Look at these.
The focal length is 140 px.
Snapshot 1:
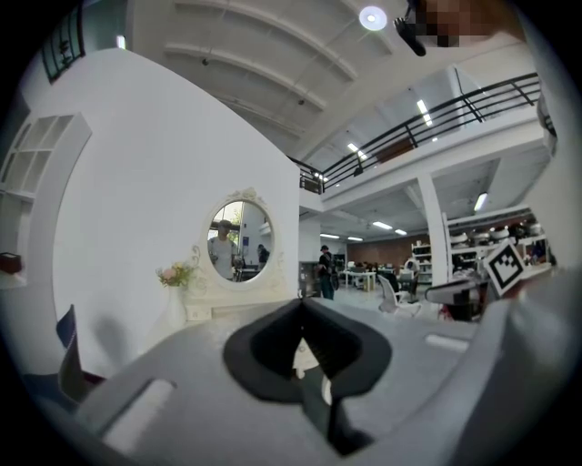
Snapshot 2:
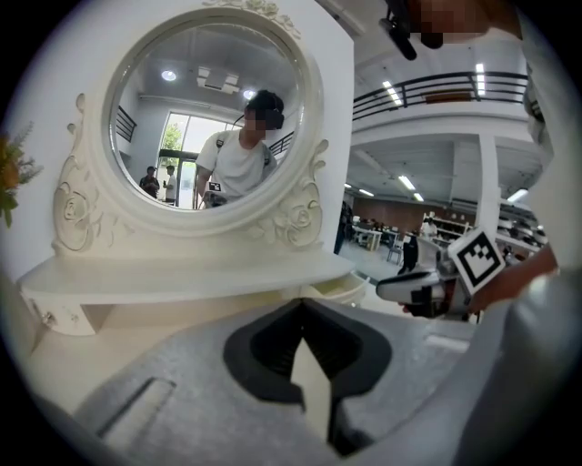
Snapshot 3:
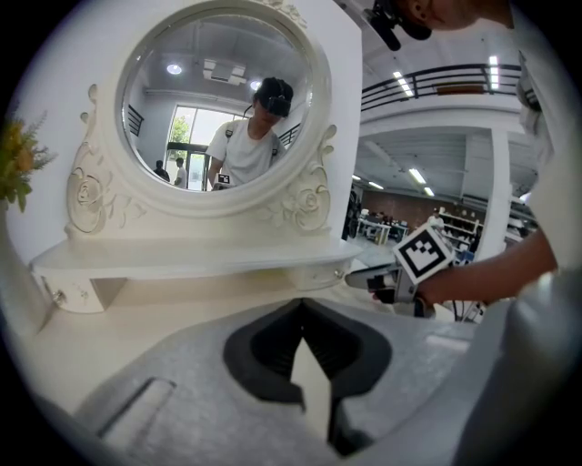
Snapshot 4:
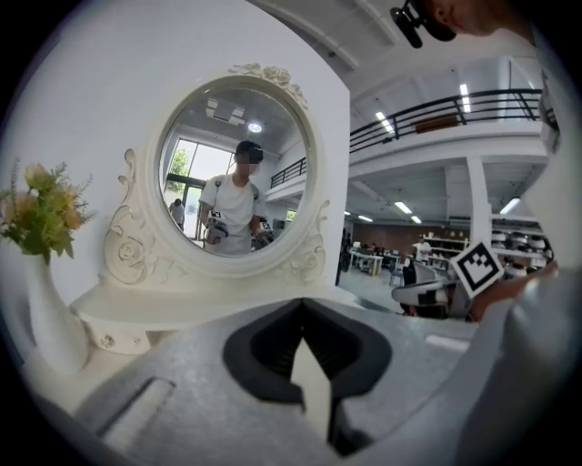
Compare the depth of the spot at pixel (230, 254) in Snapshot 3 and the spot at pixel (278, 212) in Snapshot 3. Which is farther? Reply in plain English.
The more distant is the spot at pixel (278, 212) in Snapshot 3.
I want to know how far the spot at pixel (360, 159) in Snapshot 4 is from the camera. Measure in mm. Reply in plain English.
About 2404 millimeters.
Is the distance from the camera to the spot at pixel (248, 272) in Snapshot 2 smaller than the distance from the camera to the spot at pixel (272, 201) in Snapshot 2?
yes
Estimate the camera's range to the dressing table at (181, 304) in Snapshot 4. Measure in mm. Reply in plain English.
It's 231 millimeters away.
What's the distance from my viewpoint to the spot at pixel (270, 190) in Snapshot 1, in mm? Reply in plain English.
It's 1080 millimeters away.
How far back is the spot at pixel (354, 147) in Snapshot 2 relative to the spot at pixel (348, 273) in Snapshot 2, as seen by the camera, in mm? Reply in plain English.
It's 2040 millimeters deeper.
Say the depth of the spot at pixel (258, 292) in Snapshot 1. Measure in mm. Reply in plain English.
It's about 903 millimeters away.
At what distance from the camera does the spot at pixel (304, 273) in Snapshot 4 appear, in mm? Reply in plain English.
Estimated at 468 millimeters.
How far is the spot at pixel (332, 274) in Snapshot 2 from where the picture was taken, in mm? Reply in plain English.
The camera is 282 millimeters from the spot at pixel (332, 274) in Snapshot 2.
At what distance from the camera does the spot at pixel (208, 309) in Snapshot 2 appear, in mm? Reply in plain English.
It's 226 millimeters away.
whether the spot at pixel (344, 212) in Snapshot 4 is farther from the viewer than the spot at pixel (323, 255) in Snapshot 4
yes
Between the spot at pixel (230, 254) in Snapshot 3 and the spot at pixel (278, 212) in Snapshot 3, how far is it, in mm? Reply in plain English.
Roughly 153 millimeters.
